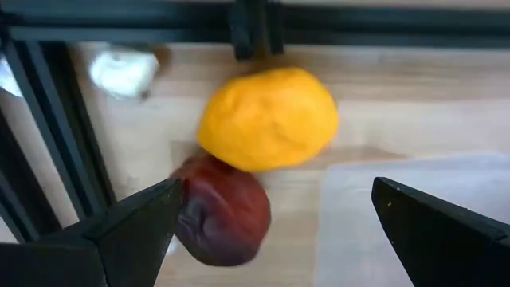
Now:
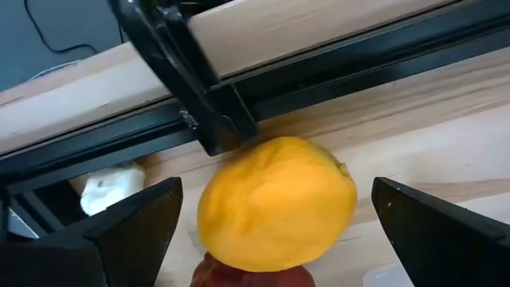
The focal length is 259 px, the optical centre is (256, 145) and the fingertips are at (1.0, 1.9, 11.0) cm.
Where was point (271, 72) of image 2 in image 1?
[318, 7]
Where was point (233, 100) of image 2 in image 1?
[276, 17]
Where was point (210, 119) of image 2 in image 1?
[254, 24]
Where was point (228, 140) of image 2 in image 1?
[260, 50]
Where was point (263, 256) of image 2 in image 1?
[259, 150]
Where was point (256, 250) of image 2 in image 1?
[256, 143]
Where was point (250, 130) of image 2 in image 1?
[279, 48]
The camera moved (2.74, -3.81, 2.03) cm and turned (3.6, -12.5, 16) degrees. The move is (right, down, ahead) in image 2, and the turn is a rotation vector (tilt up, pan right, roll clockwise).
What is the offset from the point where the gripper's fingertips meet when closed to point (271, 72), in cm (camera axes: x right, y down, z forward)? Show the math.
Same point in image 1: (318, 7)
Lens distortion: small
Corrected for the turn = (318, 7) rotated by (-3.6, 12.5, -16) degrees = (337, 0)
Disparity in y = 0 - 72 = -72 px
Pixels from centre = 0 - 145 = -145 px
Depth = (focal length * move down - pixels from centre * move ahead) / disparity = (259 * (-3.81) - (-145) * 2.03) / (-72) = (-986.79 - (-294.35)) / (-72) = -692.44 / (-72) = 9.6 cm
Right of the camera = (x - centre x) * depth / focal length = (271 - 256) * 9.6 / 259 = 0.6 cm
Down from the camera = (y - centre y) * depth / focal length = (72 - 145) * 9.6 / 259 = -2.7 cm
From the fingertips = (right, down, depth) - fingertips = (0.6, -2.7, 9.6) - (1.0, 1.9, 11.0) = (-0.4, -4.6, -1.4) cm
If I closed now, would that point be between the fingertips? no
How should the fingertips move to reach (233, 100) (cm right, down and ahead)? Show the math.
Same point in image 1: (276, 17)
Lens distortion: small
Corrected for the turn = (276, 17) rotated by (-3.6, 12.5, -16) degrees = (298, 25)
Disparity in y = 25 - 100 = -75 px
Pixels from centre = 25 - 145 = -120 px
Depth = (focal length * move down - pixels from centre * move ahead) / disparity = (259 * (-3.81) - (-120) * 2.03) / (-75) = (-986.79 - (-243.6)) / (-75) = -743.19 / (-75) = 9.9 cm
Right of the camera = (x - centre x) * depth / focal length = (233 - 256) * 9.9 / 259 = -0.9 cm
Down from the camera = (y - centre y) * depth / focal length = (100 - 145) * 9.9 / 259 = -1.7 cm
From the fingertips = (right, down, depth) - fingertips = (-0.9, -1.7, 9.9) - (1.0, 1.9, 11.0) = (-1.9, -3.6, -1.1) cm
If I closed now, would that point be between the fingertips? no
